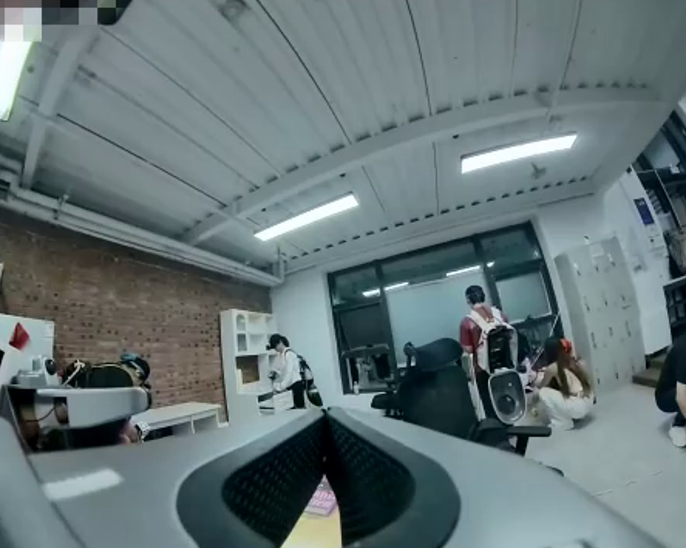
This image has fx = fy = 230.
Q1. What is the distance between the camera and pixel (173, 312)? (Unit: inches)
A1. Looks like 93.4 inches.

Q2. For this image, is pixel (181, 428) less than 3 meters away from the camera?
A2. Yes

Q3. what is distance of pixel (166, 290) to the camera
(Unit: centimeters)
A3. Estimated at 234.4 centimeters.

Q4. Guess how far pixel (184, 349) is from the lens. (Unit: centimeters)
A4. It's roughly 236.5 centimeters from the lens.

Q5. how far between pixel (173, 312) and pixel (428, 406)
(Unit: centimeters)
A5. 283.3 centimeters or so.

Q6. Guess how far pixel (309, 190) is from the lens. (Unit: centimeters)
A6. That's 244.0 centimeters.

